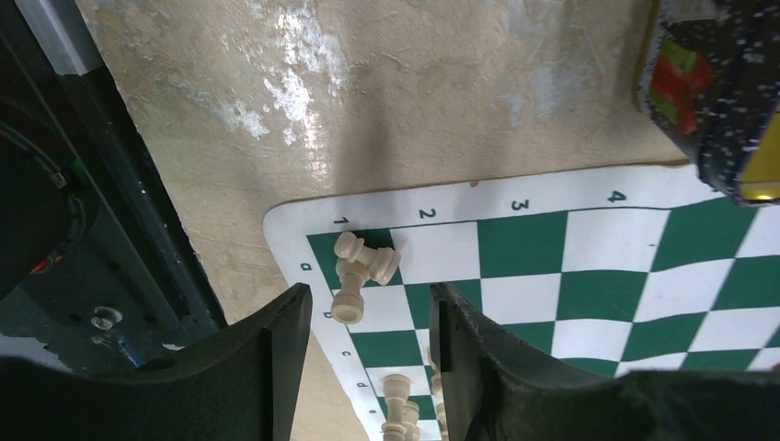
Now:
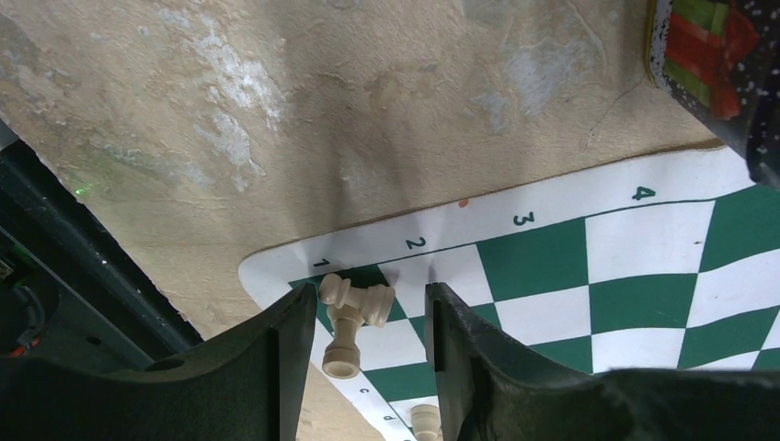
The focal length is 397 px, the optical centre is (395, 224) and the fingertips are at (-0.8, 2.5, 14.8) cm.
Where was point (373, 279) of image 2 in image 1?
[383, 242]
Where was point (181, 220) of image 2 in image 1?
[226, 162]
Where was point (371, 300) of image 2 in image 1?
[379, 260]
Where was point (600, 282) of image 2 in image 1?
[570, 271]
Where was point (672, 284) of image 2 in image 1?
[627, 280]
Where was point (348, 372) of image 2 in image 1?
[352, 317]
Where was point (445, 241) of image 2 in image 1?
[452, 215]
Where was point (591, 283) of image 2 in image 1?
[563, 272]
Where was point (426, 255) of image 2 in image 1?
[433, 226]
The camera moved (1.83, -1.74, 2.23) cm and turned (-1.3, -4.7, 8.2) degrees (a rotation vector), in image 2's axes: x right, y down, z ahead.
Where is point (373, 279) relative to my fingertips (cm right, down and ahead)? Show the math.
In image 1: (383, 242)
Lens distortion: small
With the camera's turn undone = (383, 242) rotated by (1.3, 4.7, -8.2) degrees = (418, 232)
Disparity in y = 232 - 279 = -47 px
Pixels from centre = 232 - 224 = 8 px
Depth = (focal length * move down - pixels from centre * move ahead) / disparity = (397 * (-1.74) - 8 * 2.23) / (-47) = (-690.78 - 17.84) / (-47) = -708.62 / (-47) = 15.1 cm
Right of the camera = (x - centre x) * depth / focal length = (373 - 395) * 15.1 / 397 = -0.8 cm
Down from the camera = (y - centre y) * depth / focal length = (279 - 224) * 15.1 / 397 = 2.1 cm
Offset = (right, down, depth) - fingertips = (-0.8, 2.1, 15.1) - (-0.8, 2.5, 14.8) = (0.0, -0.4, 0.3) cm
Between the fingers? yes
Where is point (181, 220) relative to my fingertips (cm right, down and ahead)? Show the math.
In image 1: (226, 162)
Lens distortion: small
With the camera's turn undone = (226, 162) rotated by (1.3, 4.7, -8.2) degrees = (255, 177)
Disparity in x = 255 - 181 = 74 px
Pixels from centre = 255 - 395 = -140 px
Depth = (focal length * move right - pixels from centre * move ahead) / disparity = (397 * 1.83 - (-140) * 2.23) / 74 = (726.51 - (-312.2)) / 74 = 1038.71 / 74 = 14.0 cm
Right of the camera = (x - centre x) * depth / focal length = (181 - 395) * 14.0 / 397 = -7.5 cm
Down from the camera = (y - centre y) * depth / focal length = (220 - 224) * 14.0 / 397 = -0.1 cm
Offset = (right, down, depth) - fingertips = (-7.5, -0.1, 14.0) - (-0.8, 2.5, 14.8) = (-6.7, -2.6, -0.8) cm
Between the fingers? no
